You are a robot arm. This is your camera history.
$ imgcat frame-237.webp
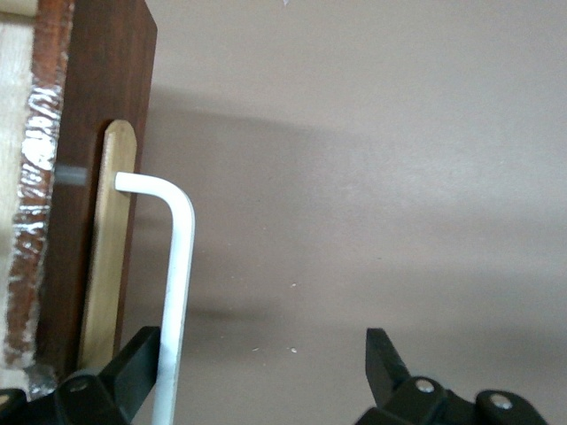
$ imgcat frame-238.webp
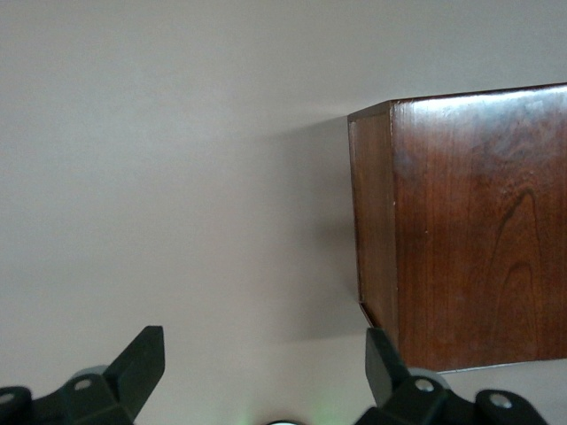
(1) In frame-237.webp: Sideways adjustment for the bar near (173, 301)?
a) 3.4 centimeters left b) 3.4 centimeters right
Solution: a
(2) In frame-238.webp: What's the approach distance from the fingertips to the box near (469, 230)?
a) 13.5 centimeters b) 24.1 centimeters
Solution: b
